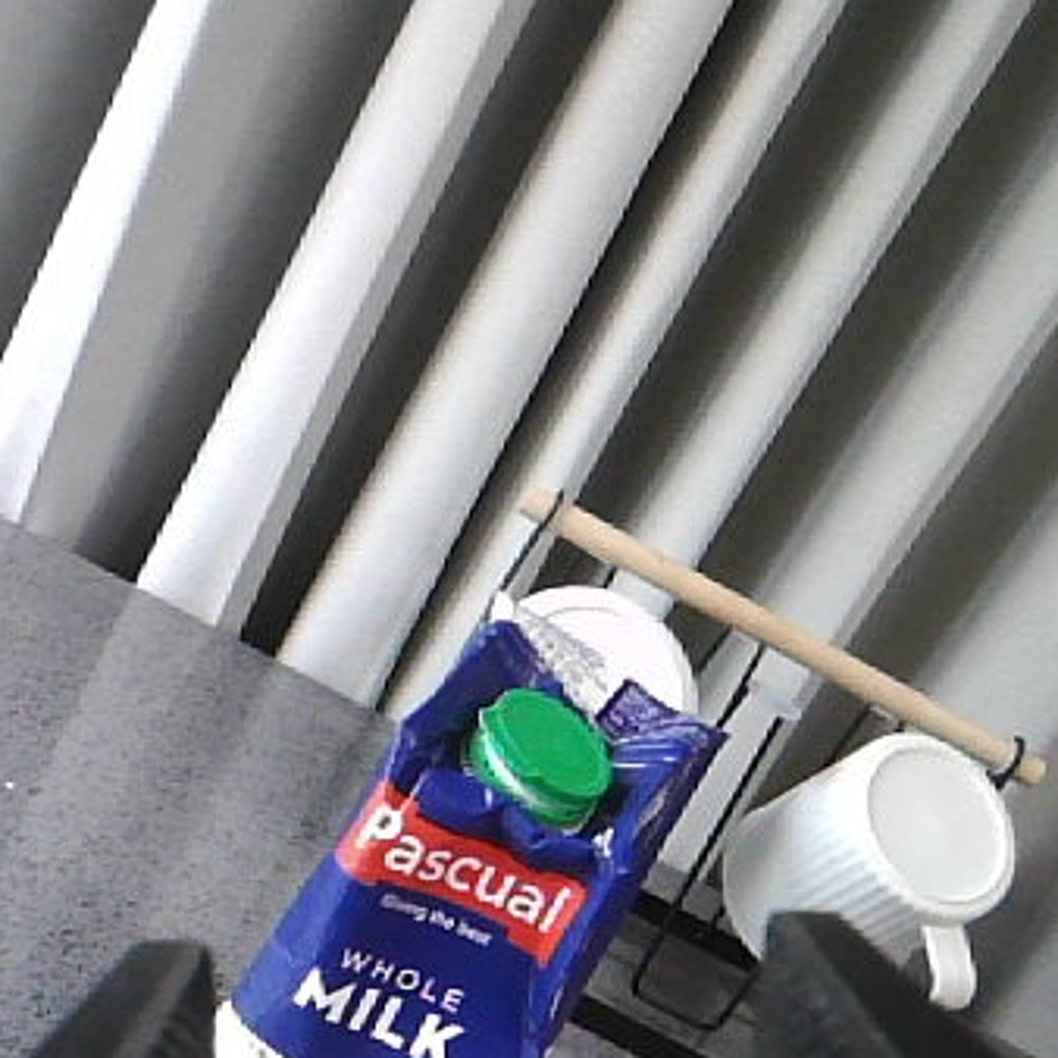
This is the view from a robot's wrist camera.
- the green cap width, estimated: 3cm
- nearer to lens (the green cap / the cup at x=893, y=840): the green cap
